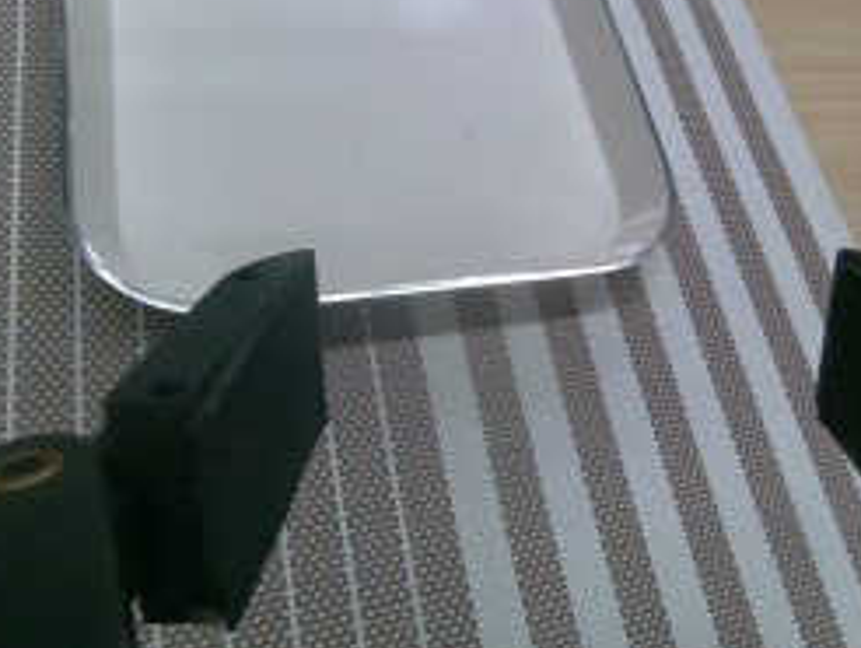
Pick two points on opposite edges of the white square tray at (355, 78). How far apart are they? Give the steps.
Physical size ≈ 15.3 cm
Opposite edges: (71, 74), (620, 51)
Apparent size = √((620 − 71)² + (74 − 51)²) = 549 px
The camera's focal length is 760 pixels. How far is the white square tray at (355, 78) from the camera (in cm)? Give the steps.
Distance from the camera = focal length × physical size ÷ apparent size = 760 × 15.3 ÷ 549 = 21.2 cm
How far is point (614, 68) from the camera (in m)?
0.232
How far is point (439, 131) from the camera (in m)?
0.218
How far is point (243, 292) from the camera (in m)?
0.089
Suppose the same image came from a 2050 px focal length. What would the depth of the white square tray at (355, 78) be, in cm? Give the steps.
Distance from the camera = focal length × physical size ÷ apparent size = 2050 × 15.3 ÷ 549 = 57.1 cm
